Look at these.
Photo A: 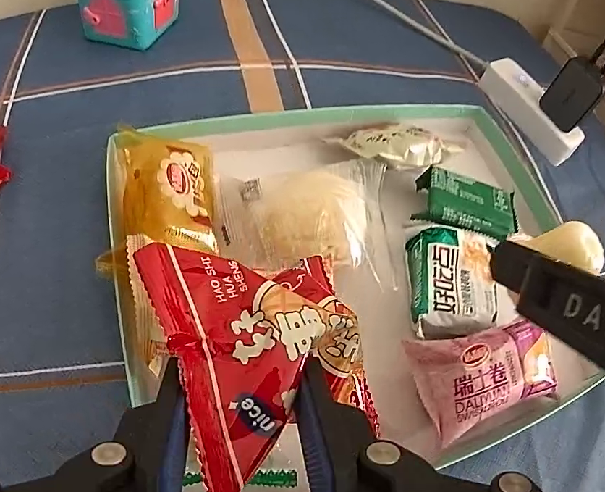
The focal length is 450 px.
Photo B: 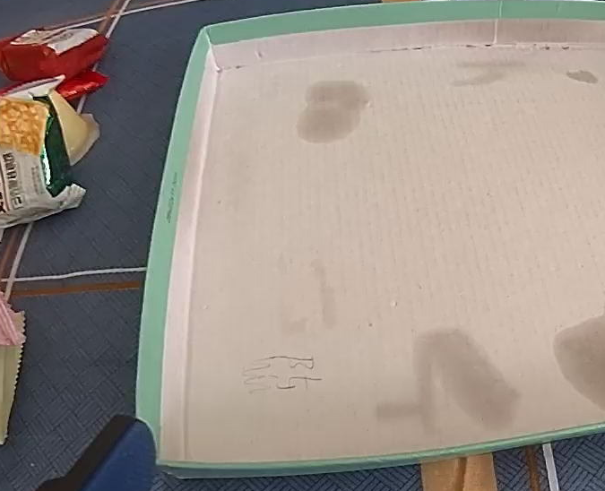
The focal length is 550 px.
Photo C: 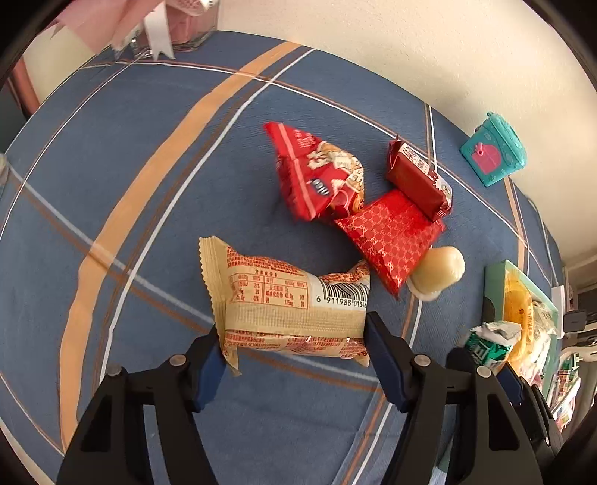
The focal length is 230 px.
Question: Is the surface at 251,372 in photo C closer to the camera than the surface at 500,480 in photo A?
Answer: No.

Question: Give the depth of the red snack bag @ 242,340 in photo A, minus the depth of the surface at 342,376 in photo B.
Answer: -3 inches.

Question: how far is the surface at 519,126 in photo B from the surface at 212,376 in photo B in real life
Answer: 7 inches.

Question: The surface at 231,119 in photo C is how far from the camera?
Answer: 7 inches.

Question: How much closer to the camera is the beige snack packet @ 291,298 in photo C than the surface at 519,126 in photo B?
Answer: 6 inches.

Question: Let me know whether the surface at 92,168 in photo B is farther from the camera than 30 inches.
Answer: No.

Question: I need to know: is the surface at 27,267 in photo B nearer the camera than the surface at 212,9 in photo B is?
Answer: Yes.

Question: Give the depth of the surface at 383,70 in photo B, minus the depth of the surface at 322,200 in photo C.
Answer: 7 inches.

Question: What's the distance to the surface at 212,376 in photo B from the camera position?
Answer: 8 inches.

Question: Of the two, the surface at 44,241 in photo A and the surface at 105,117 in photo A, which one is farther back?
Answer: The surface at 105,117 in photo A.

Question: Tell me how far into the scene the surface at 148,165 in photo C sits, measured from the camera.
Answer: 6 inches.

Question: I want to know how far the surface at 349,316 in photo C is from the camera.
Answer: 4 inches.

